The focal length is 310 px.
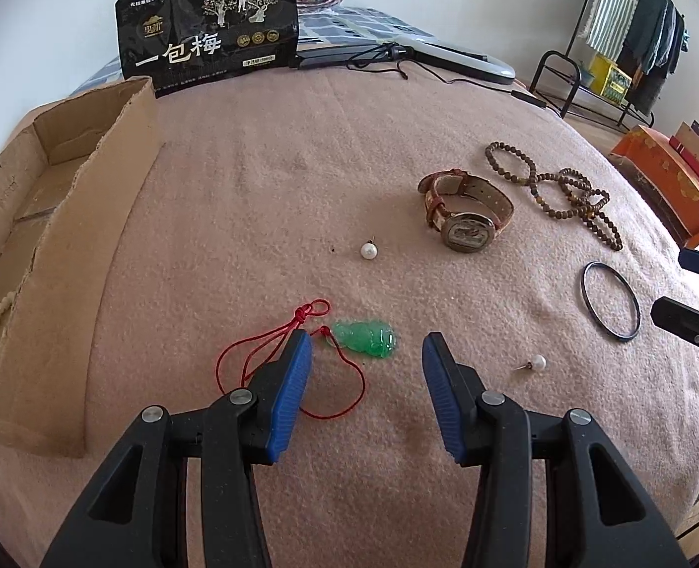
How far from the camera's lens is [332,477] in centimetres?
10.4

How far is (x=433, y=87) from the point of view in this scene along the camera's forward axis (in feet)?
1.10

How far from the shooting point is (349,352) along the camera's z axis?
135 mm

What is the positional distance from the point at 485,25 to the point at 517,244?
1.95 metres

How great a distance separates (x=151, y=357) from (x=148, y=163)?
0.15 m

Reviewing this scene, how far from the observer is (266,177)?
0.19 m

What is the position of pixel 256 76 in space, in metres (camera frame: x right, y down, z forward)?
(-0.123, -0.259, 0.310)

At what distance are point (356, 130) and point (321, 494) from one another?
10.15 inches

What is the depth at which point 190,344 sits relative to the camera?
12.7cm

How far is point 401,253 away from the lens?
0.17 metres

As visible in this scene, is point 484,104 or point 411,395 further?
point 484,104

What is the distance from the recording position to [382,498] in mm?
101

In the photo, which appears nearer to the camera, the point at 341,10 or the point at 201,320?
the point at 201,320

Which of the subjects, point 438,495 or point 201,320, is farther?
point 201,320

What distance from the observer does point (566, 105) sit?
1215 mm

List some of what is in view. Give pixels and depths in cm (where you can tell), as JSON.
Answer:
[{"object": "red cord", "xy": [301, 315]}, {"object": "cardboard box", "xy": [91, 206]}, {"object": "green pendant", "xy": [365, 338], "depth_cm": 13.7}]

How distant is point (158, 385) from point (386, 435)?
103 mm

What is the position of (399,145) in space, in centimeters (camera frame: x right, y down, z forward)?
(4.1, -11.5, 23.3)
